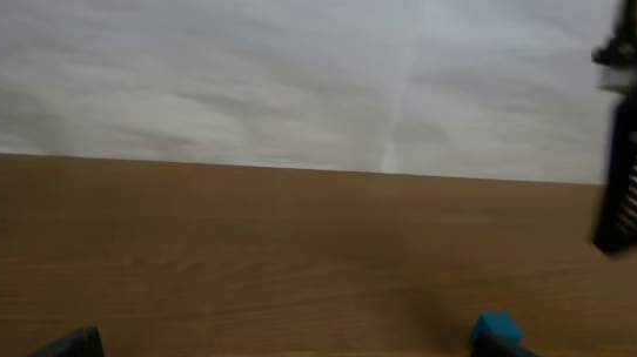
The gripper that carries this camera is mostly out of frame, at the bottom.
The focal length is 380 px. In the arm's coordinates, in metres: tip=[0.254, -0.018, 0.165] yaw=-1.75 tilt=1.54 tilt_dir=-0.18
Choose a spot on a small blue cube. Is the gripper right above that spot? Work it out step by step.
Small blue cube: pixel (495, 322)
Spot straight below the gripper: below the image
Offset right in the image ≈ 0.191 m
Offset up in the image ≈ 0.191 m
Image right, in the arm's axes = (cos(yaw), sin(yaw)) = (cos(-1.75), sin(-1.75)) = (-0.178, -0.984)
Image up, in the arm's axes = (-sin(yaw), cos(yaw)) = (0.984, -0.178)
Move = offset right * image right + offset up * image up = 0.191 * (-0.178, -0.984) + 0.191 * (0.984, -0.178) = (0.154, -0.222) m
Goal = tip + move = (0.254, -0.018) + (0.154, -0.222) = (0.408, -0.240) m
Distance to move = sqrt(0.154^2 + (-0.222)^2) = 0.270 m
Lined up (within 0.02 m)? 0.270 >= 0.02, so no
